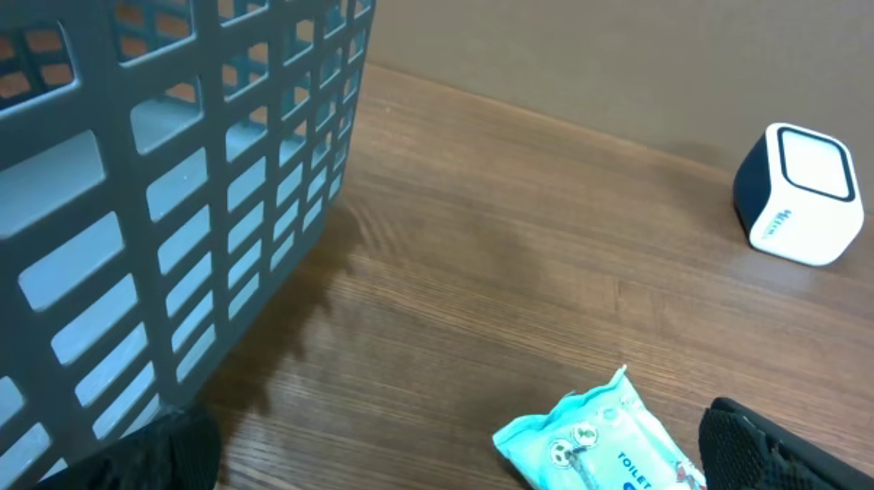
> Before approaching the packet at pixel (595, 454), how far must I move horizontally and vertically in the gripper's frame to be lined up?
0.063 m to the right / 0.107 m down.
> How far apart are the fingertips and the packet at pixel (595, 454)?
About 0.151 m.
